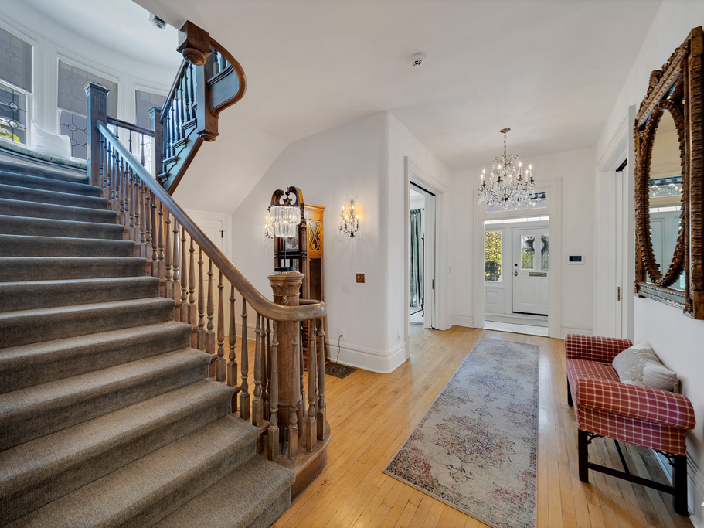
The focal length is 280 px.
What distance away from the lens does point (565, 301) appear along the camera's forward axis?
4657 mm

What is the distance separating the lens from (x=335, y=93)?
2.97 m

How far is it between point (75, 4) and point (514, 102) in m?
5.45

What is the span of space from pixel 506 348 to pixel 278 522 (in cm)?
385

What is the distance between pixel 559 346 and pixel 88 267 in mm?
5625

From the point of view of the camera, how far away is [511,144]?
437cm

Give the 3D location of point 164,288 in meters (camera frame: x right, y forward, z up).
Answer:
(-1.51, 2.21, -0.20)

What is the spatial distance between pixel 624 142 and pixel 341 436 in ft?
12.6

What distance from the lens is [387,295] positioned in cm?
338

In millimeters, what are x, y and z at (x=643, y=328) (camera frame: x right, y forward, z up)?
(2306, 2365, -512)

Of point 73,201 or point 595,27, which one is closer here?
point 595,27

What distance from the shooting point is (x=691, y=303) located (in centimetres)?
149

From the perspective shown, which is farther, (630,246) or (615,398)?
(630,246)

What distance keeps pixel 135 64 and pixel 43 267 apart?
13.6 ft

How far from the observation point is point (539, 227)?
21.2 ft

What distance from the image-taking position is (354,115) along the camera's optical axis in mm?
3451

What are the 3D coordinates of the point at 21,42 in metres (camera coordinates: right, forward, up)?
(-4.18, 3.38, 2.78)

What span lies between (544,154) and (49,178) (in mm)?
6652

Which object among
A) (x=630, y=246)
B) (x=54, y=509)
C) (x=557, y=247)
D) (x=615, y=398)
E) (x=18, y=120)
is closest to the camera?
(x=54, y=509)

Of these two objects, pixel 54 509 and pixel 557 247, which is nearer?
pixel 54 509

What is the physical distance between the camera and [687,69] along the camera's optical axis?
1.54 meters

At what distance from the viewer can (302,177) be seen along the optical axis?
13.4 ft

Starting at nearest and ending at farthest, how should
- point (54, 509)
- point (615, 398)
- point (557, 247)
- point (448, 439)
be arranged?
1. point (54, 509)
2. point (615, 398)
3. point (448, 439)
4. point (557, 247)
